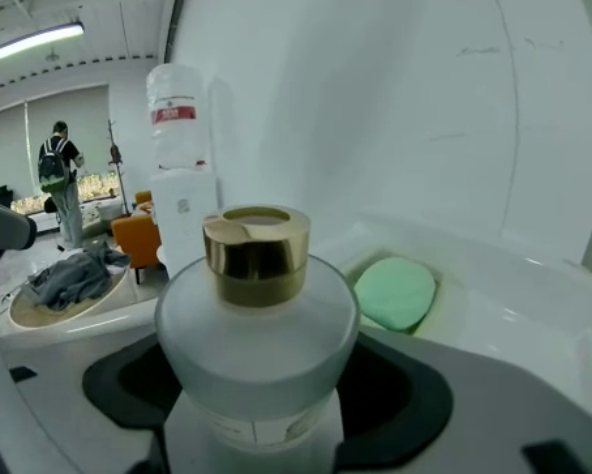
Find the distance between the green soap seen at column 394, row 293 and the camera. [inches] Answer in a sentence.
The z-distance from the camera to the green soap seen at column 394, row 293 is 5.8 in.
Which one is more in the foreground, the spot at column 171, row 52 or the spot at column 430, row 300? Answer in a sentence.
From the camera's viewpoint, the closer of the spot at column 171, row 52 and the spot at column 430, row 300 is the spot at column 430, row 300.
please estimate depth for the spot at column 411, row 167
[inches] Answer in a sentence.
Relative to the camera, the spot at column 411, row 167 sits at a depth of 9.0 in.
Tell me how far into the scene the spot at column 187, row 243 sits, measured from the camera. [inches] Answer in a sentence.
The spot at column 187, row 243 appears at a camera distance of 32.5 in.
